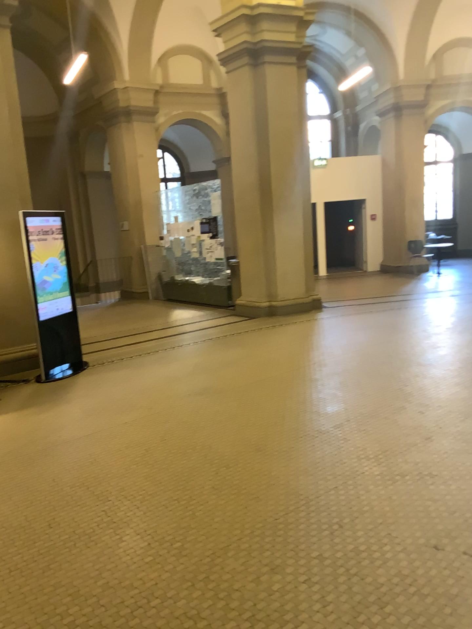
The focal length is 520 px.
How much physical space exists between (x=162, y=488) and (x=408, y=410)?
201 centimetres

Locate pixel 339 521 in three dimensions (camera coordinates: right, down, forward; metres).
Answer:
(0.53, 1.08, 2.63)

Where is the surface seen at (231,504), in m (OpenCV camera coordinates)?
(-0.02, 1.08, 2.87)

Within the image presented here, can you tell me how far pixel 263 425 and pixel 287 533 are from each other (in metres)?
1.42

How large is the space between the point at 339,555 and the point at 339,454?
103 cm

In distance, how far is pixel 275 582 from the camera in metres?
2.22

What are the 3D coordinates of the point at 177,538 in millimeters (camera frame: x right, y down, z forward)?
(-288, 1146, 2582)

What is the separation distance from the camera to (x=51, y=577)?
2357 mm

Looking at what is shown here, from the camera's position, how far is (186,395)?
478cm

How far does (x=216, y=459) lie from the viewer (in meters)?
3.44

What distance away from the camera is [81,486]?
319 cm

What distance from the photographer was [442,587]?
2.13 metres

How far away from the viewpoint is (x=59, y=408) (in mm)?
4676

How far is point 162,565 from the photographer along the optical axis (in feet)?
7.82

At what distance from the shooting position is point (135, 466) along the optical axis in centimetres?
340
